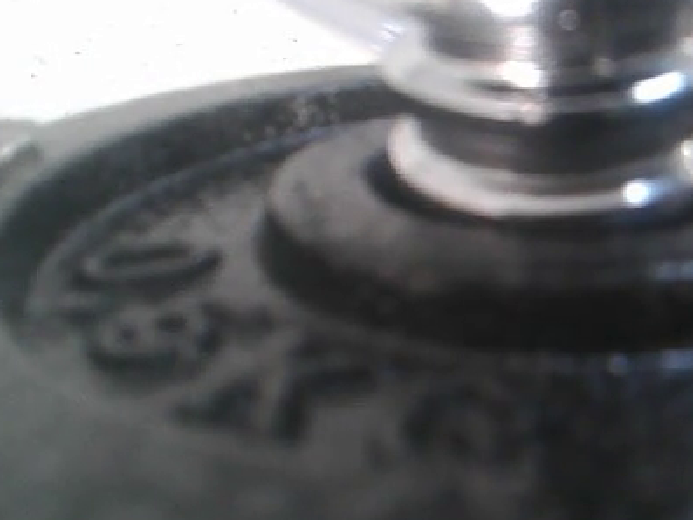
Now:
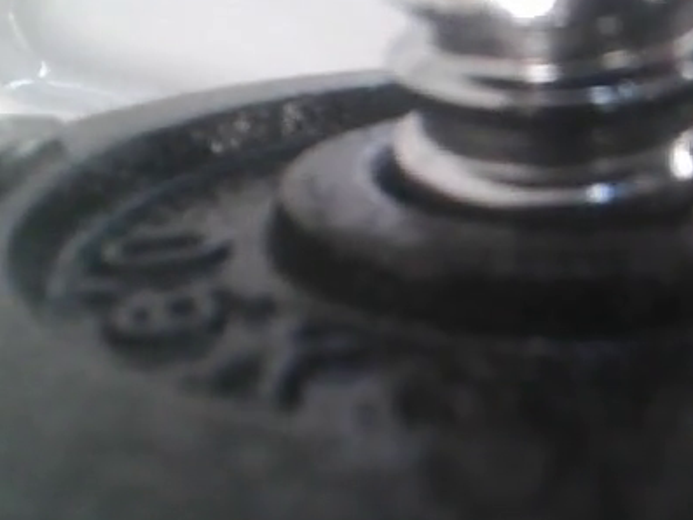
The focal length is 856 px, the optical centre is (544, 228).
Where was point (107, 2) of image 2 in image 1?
out of view
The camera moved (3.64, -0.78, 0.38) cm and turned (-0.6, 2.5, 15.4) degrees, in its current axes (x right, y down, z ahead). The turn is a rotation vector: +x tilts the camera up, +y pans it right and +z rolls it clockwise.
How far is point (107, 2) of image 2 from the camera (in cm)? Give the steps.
In image 1: out of view, so can't triangulate
Estimated depth ≈ 24.1 cm
